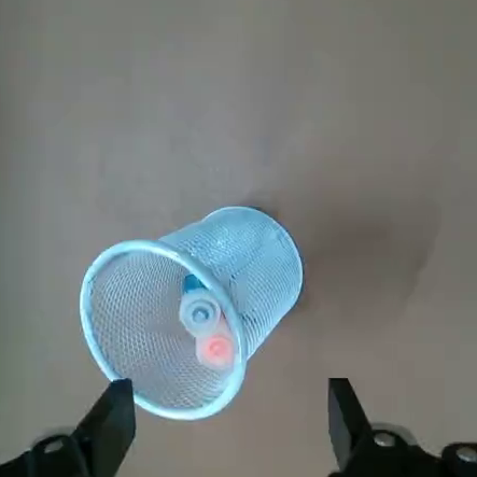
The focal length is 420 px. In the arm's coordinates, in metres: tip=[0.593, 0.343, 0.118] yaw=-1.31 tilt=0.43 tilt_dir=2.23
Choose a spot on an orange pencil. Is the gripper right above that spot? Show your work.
Orange pencil: at (215, 349)
Where the gripper would land: (317, 281)
Gap right in the picture ≈ -0.020 m
Gap up in the picture ≈ -0.002 m
Picture right, in the arm's axes = (cos(yaw), sin(yaw)) = (cos(-1.31), sin(-1.31)) = (0.258, -0.966)
Picture up, in the arm's axes = (-sin(yaw), cos(yaw)) = (0.966, 0.258)
Move = gap right · picture right + gap up · picture up = -0.020 · (0.258, -0.966) + (-0.002) · (0.966, 0.258) = (-0.007, 0.019) m
Target = tip + move = (0.593, 0.343) + (-0.007, 0.019) = (0.586, 0.362) m
Distance to move = √((-0.007)² + 0.019²) = 0.02025 m
Lined up (within 0.02 m)? 0.02025 ≥ 0.02, so no
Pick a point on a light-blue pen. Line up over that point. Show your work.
Light-blue pen: at (198, 310)
Where the gripper would land: (317, 281)
Gap right in the picture ≈ -0.029 m
Gap up in the picture ≈ 0.014 m, after correcting for the viewing angle (in raw pixels, the point is below the landing spot)
Picture right, in the arm's axes = (cos(yaw), sin(yaw)) = (cos(-1.31), sin(-1.31)) = (0.258, -0.966)
Picture up, in the arm's axes = (-sin(yaw), cos(yaw)) = (0.966, 0.258)
Move = gap right · picture right + gap up · picture up = -0.029 · (0.258, -0.966) + 0.014 · (0.966, 0.258) = (0.006, 0.032) m
Target = tip + move = (0.593, 0.343) + (0.006, 0.032) = (0.599, 0.375) m
Distance to move = √(0.006² + 0.032²) = 0.033 m
Lined up before the move (within 0.02 m)? 0.033 ≥ 0.02, so no
